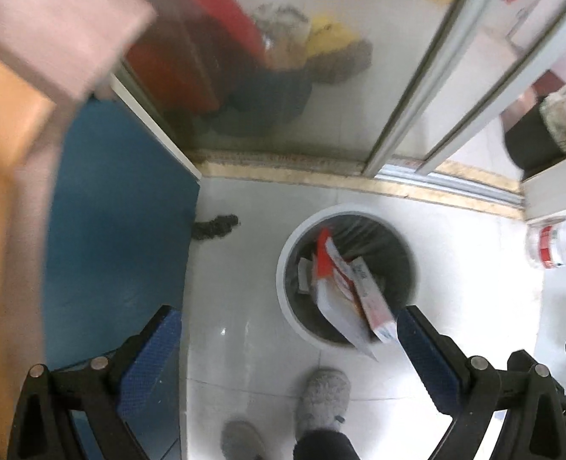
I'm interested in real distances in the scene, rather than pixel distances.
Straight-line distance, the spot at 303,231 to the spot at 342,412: 18.7 inches.
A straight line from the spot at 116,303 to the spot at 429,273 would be 28.5 inches long.
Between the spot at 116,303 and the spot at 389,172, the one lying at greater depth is the spot at 389,172.
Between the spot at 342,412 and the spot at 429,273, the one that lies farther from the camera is the spot at 429,273.
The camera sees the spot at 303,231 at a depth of 16.3 inches.
